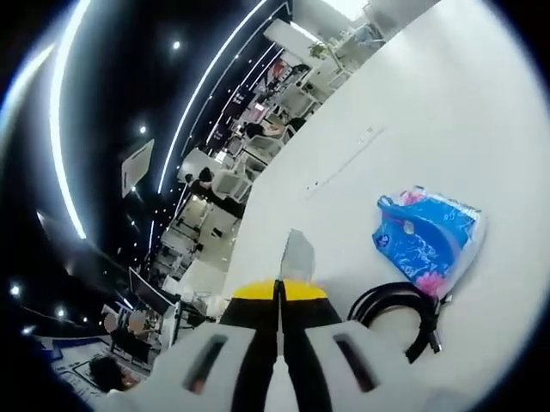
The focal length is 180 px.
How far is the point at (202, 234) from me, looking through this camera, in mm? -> Approximately 5329 millimeters
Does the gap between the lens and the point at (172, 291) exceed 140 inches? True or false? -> False
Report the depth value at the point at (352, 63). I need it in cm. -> Approximately 194.4 centimeters
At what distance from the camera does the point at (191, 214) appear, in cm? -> Approximately 547.1 centimeters
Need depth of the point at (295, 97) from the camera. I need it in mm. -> Approximately 2628 millimeters
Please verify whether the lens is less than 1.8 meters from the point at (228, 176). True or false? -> False
